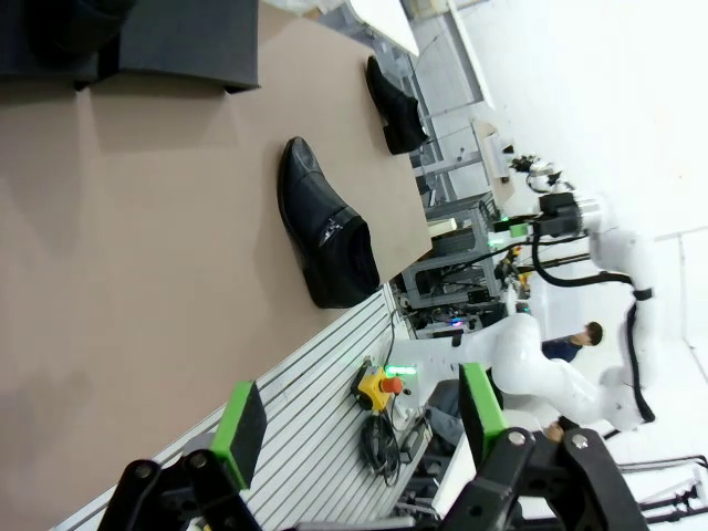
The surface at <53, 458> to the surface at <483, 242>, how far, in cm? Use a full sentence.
As the crow flies, the surface at <53, 458> to the surface at <483, 242> is 246.1 cm.

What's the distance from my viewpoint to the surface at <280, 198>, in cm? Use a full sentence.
The camera sees the surface at <280, 198> at a depth of 58.7 cm.

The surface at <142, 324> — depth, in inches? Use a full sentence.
From where the picture was taken, the surface at <142, 324> is about 14.3 in away.

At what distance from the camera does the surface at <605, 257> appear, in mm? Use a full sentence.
The camera sees the surface at <605, 257> at a depth of 746 mm.

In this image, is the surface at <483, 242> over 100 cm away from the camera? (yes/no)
yes

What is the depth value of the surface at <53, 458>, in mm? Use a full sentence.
The surface at <53, 458> has a depth from the camera of 249 mm.

